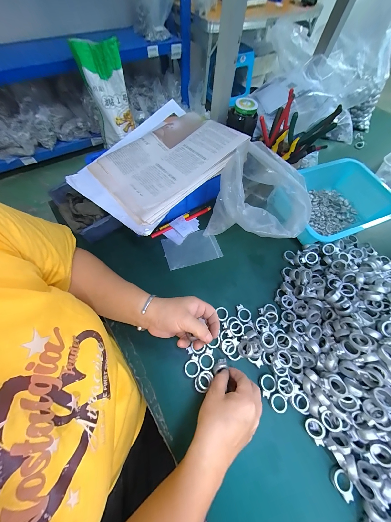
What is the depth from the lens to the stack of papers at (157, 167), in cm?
39.1
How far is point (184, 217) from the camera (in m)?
0.453
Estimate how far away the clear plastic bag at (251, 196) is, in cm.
37.3
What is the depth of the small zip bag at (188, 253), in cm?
42.8
